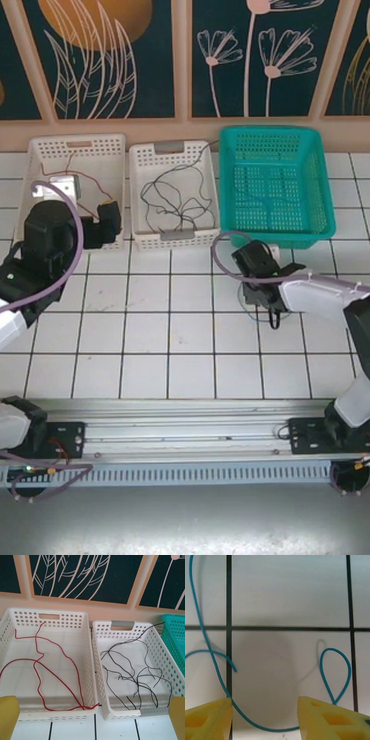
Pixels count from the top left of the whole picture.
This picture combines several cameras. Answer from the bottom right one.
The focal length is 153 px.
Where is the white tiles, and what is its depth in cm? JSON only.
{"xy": [292, 593], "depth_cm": 12.0}
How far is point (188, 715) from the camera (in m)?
0.070
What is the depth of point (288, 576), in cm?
12.0
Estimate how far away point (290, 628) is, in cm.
11.8
